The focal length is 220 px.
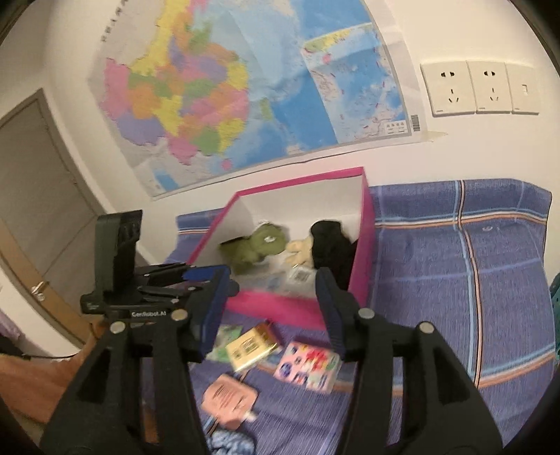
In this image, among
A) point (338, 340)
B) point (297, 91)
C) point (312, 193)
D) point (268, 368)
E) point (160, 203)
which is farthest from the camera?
point (160, 203)

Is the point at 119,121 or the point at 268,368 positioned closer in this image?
the point at 268,368

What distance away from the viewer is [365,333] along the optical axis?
0.220ft

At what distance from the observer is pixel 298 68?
0.293 m

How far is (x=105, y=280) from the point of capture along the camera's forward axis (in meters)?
0.134

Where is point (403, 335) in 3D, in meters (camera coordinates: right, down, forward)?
(0.046, 0.041, 0.063)

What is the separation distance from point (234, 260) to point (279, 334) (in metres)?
0.170

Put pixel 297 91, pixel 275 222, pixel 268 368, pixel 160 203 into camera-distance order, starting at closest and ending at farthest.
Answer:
pixel 268 368
pixel 297 91
pixel 275 222
pixel 160 203

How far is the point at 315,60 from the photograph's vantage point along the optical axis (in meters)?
0.275

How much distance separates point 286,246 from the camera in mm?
415

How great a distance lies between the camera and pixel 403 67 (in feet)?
0.727

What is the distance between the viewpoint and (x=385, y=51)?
0.218 meters

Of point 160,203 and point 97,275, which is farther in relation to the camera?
point 160,203

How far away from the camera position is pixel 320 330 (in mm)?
259

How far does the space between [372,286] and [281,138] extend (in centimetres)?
31.0

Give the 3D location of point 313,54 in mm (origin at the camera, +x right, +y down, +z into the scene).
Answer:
(59, -285, 268)

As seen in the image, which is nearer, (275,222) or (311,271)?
(311,271)

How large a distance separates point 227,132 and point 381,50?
1.146 ft

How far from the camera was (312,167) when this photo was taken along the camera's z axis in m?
0.404

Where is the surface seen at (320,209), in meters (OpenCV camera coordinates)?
(0.079, -0.034, 0.415)

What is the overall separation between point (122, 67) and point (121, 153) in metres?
0.347

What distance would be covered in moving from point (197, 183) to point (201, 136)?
148 millimetres

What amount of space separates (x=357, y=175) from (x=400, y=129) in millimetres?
112
